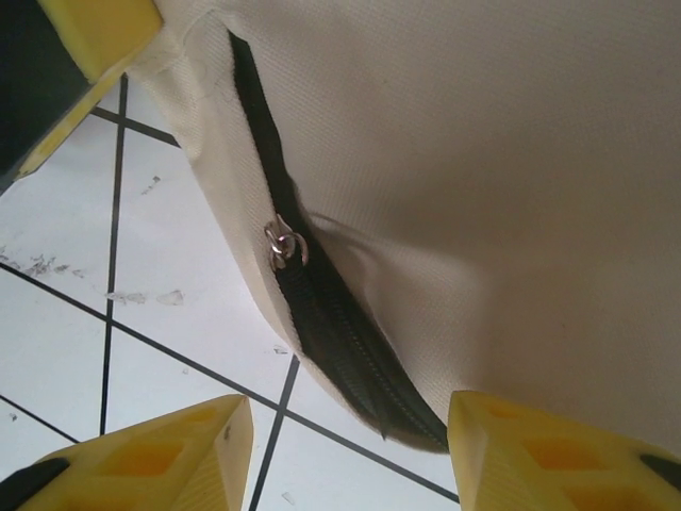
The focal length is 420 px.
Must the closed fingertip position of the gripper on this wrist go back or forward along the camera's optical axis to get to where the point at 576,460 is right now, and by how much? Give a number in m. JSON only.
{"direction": "back", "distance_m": 0.025}

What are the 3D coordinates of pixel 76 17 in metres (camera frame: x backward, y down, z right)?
(-0.097, -0.056, -0.061)

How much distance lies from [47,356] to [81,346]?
31 millimetres

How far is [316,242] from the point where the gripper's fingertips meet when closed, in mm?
51

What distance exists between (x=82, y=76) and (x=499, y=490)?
127mm

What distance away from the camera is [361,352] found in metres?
0.126

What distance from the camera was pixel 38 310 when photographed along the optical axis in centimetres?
22.6

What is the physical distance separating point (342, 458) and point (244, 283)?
0.089 metres

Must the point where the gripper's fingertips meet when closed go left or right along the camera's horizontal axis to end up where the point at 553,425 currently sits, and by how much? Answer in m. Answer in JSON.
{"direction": "right", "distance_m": 0.035}

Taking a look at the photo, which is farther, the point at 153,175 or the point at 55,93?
the point at 153,175

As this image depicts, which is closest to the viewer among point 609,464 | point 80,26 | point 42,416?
point 609,464

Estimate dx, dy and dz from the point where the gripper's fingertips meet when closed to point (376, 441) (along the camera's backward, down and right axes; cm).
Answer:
(-8.4, 4.2, 1.3)

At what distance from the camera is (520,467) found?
0.199 feet

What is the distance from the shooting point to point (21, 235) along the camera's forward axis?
21.2 centimetres

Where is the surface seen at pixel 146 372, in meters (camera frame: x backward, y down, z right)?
(-0.212, 0.057, -0.098)

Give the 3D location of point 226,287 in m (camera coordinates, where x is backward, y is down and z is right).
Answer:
(-0.178, 0.012, -0.048)

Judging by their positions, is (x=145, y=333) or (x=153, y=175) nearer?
(x=153, y=175)

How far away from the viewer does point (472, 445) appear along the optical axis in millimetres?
77

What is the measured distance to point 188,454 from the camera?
65 mm

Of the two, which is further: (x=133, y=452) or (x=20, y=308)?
(x=20, y=308)

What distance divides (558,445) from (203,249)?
14.6 centimetres

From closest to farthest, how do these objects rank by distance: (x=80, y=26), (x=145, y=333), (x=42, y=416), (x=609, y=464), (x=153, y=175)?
(x=609, y=464) → (x=80, y=26) → (x=153, y=175) → (x=145, y=333) → (x=42, y=416)

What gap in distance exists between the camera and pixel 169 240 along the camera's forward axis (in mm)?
181

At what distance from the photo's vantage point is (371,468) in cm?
18.2

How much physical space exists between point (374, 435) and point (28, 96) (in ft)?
0.534

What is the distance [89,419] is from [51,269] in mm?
92

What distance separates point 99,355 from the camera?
0.723ft
